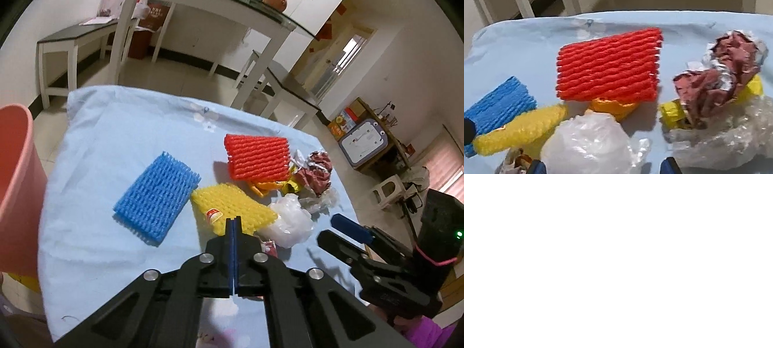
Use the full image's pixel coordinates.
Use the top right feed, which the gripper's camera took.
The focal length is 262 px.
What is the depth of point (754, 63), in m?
0.15
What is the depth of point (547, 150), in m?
0.15
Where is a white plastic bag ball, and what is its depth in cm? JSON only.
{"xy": [592, 157], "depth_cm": 14.3}
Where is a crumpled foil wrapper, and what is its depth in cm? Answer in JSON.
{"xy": [724, 74], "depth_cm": 14.6}
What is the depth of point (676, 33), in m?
0.28
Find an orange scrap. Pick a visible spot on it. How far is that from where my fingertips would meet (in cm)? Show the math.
Where the fingertips would meet: pixel (607, 170), depth: about 12.9 cm
Orange scrap: pixel (611, 106), depth: about 20.0 cm
Ahead = object depth - fingertip depth = 20.0 - 12.9 = 7.1 cm
Right of the fingertips: about 0.4 cm
Down from the fingertips: about -3.1 cm
Straight-line distance = sqrt(ahead^2 + right^2 + down^2) = sqrt(7.1^2 + 0.4^2 + (-3.1)^2) = 7.8 cm
